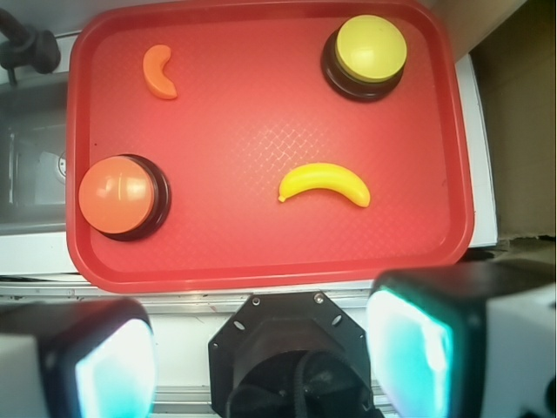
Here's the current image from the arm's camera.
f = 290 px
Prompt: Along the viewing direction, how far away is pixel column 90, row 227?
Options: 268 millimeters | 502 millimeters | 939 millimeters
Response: 268 millimeters

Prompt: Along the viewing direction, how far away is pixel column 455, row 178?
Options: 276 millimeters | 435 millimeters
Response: 276 millimeters

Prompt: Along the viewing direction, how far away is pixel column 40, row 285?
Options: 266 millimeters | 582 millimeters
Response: 266 millimeters

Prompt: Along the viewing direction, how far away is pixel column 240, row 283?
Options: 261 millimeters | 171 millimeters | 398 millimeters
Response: 261 millimeters

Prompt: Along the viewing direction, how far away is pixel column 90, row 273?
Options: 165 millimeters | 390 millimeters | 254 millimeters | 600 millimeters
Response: 254 millimeters

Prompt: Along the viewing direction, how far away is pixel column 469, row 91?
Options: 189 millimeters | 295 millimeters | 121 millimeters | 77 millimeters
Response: 295 millimeters

